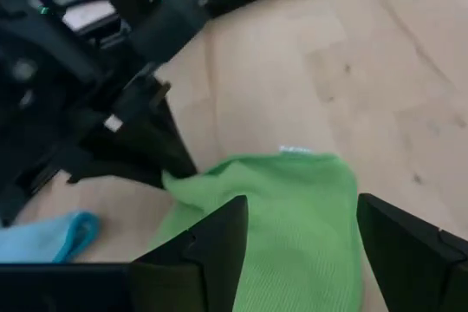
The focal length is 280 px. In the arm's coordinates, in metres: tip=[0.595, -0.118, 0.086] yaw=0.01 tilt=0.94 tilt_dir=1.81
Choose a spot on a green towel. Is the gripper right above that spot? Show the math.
Green towel: pixel (302, 265)
Where the gripper would land: (330, 251)
Error right in the image ≈ -0.019 m
Error up in the image ≈ -0.008 m
Image right, in the arm's axes = (cos(yaw), sin(yaw)) = (cos(0.01), sin(0.01)) = (1.000, 0.010)
Image up, in the arm's axes = (-sin(yaw), cos(yaw)) = (-0.010, 1.000)
Move = error right × image right + error up × image up = -0.019 × (1.000, 0.010) + (-0.008) × (-0.010, 1.000) = (-0.019, -0.008) m
Target = tip + move = (0.595, -0.118) + (-0.019, -0.008) = (0.576, -0.126) m
Distance to move = √((-0.019)² + (-0.008)²) = 0.021 m
Lined up (within 0.02 m)? 0.021 ≥ 0.02, so no
